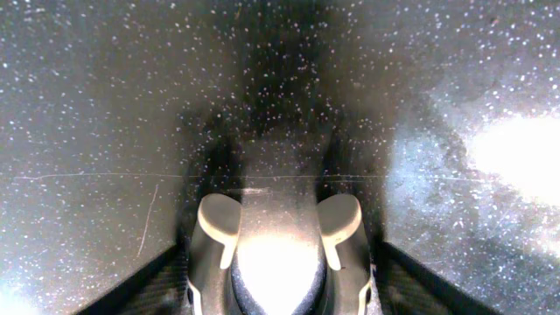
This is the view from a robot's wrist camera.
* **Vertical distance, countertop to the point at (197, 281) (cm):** 1.7
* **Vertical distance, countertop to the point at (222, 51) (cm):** 0.0
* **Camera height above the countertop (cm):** 7.6
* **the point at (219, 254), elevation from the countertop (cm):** 1.7
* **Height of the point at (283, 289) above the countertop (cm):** 0.0
